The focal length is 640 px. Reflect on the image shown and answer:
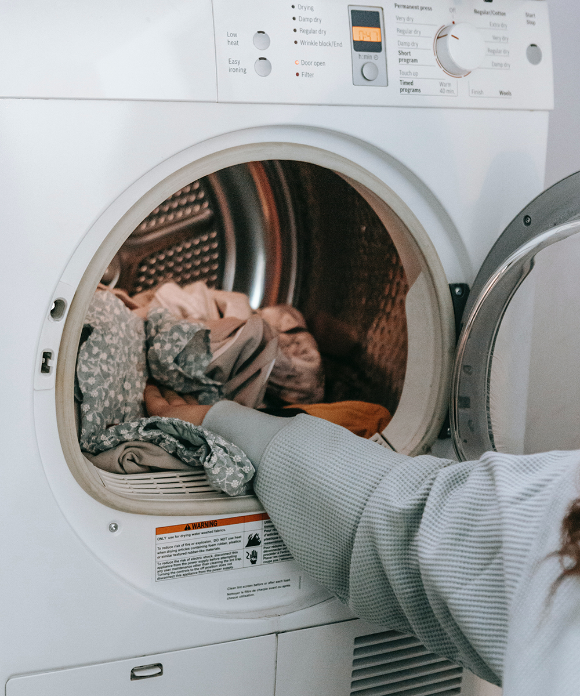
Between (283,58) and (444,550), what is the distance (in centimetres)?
56

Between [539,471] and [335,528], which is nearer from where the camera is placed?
[539,471]

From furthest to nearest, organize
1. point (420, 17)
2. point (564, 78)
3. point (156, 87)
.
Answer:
point (564, 78), point (420, 17), point (156, 87)

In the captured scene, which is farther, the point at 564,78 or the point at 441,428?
the point at 564,78

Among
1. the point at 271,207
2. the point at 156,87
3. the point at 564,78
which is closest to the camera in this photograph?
the point at 156,87

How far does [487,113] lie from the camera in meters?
0.85

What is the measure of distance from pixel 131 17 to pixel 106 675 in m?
0.75

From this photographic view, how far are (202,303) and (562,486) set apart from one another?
28.4 inches

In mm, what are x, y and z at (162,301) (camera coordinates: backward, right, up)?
(-1066, -212, 77)

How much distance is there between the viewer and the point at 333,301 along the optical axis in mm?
1151

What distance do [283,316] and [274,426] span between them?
0.36 metres

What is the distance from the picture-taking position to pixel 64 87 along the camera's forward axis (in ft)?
2.14

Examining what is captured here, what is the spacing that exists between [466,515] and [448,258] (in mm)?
413

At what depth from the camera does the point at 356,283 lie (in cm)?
110

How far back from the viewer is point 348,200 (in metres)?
1.01

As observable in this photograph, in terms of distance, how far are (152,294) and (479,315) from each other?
0.53 metres

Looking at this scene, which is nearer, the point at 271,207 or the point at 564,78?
the point at 271,207

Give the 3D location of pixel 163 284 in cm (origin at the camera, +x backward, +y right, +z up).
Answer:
(-108, -21, 11)

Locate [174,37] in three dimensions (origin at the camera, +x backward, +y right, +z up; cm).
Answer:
(-69, -12, 33)

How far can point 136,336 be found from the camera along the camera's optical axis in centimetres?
97

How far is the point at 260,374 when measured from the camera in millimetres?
1076

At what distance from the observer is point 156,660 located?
785mm

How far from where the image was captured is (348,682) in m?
0.90
